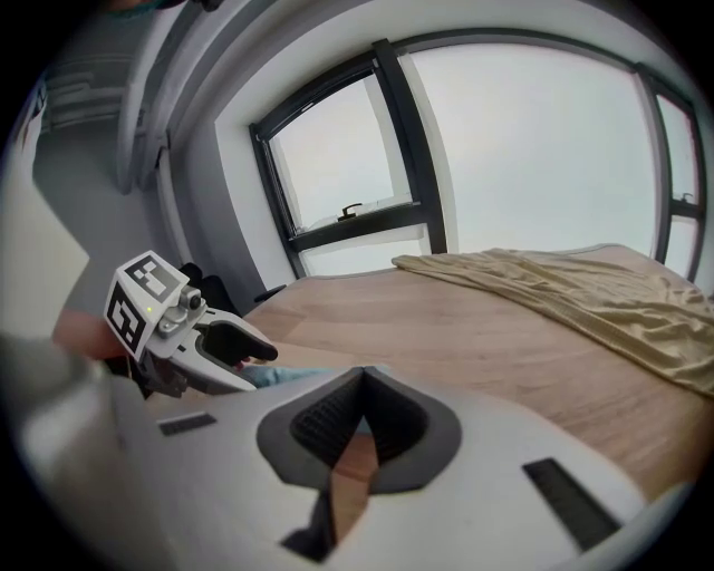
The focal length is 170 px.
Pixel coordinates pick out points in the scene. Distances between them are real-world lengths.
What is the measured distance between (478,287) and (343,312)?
0.313 m

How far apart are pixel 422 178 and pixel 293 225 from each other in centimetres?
85.4

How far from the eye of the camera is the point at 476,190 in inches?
25.38

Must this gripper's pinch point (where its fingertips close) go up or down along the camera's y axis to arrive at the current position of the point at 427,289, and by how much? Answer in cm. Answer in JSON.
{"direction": "up", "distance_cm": 3.7}

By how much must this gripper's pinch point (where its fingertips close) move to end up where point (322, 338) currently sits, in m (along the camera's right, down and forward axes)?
(-0.068, 0.058, 0.214)

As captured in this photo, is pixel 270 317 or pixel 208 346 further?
pixel 270 317

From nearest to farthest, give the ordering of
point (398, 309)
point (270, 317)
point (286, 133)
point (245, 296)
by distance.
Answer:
point (398, 309)
point (270, 317)
point (286, 133)
point (245, 296)

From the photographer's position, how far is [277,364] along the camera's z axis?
278 millimetres

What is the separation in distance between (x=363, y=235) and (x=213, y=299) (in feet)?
3.270

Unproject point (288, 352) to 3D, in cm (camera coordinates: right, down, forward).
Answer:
(-14.2, 13.9, 30.3)

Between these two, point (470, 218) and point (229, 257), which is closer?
point (470, 218)

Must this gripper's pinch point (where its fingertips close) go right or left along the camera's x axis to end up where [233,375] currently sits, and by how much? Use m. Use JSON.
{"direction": "left", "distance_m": 0.118}

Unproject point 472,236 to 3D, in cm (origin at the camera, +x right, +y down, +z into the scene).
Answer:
(56.8, -23.2, 74.8)

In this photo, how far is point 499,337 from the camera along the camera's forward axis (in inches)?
7.85

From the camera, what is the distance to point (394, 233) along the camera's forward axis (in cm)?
87.7

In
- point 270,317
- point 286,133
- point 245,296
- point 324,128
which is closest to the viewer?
point 270,317

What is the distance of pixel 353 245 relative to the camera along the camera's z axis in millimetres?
1002

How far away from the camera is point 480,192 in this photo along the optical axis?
25.28 inches

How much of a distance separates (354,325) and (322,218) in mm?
883

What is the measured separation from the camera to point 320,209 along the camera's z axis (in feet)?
3.296

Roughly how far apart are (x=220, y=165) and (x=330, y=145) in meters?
0.653

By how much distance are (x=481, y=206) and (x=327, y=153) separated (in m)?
0.876

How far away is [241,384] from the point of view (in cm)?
12.8

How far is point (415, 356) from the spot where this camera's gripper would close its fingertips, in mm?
155

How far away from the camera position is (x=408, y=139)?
58.4 centimetres

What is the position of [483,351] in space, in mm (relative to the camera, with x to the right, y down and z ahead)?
(168, 95, 190)
